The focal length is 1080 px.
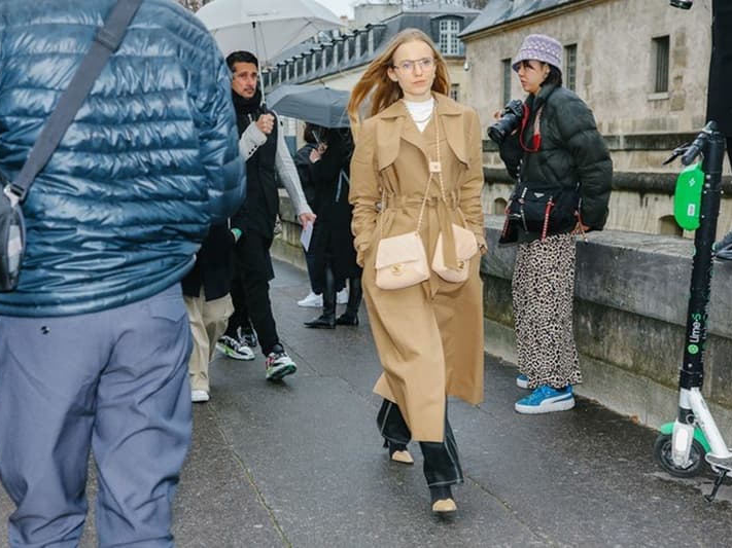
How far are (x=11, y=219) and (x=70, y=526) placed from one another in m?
0.82

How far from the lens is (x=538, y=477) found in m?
4.79

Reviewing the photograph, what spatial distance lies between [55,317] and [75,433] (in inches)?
12.3

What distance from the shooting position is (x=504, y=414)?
19.4ft

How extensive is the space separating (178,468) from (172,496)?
0.10m

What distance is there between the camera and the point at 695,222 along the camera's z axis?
4.35 meters

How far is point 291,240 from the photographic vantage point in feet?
45.8

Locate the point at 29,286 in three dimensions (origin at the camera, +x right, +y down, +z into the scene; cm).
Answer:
(-83, 3, 268)

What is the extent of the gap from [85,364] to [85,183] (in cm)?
45

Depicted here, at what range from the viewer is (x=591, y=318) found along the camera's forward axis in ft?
20.2

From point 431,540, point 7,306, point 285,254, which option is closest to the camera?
point 7,306

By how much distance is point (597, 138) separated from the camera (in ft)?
18.7

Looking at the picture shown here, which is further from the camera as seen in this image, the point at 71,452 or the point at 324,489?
the point at 324,489

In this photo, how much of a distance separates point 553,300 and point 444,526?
203 centimetres

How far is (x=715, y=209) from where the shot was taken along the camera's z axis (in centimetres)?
433

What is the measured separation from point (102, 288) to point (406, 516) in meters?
2.04

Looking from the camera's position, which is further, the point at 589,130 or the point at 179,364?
the point at 589,130

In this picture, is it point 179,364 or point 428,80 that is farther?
point 428,80

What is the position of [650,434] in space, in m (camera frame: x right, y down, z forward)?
(1.44, 0.81, 5.45)

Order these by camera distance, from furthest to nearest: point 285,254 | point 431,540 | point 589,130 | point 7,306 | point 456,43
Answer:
point 456,43, point 285,254, point 589,130, point 431,540, point 7,306

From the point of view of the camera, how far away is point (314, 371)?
23.7ft

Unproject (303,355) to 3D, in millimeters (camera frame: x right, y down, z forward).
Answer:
(-456, 591, 7859)

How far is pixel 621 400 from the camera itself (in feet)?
19.1
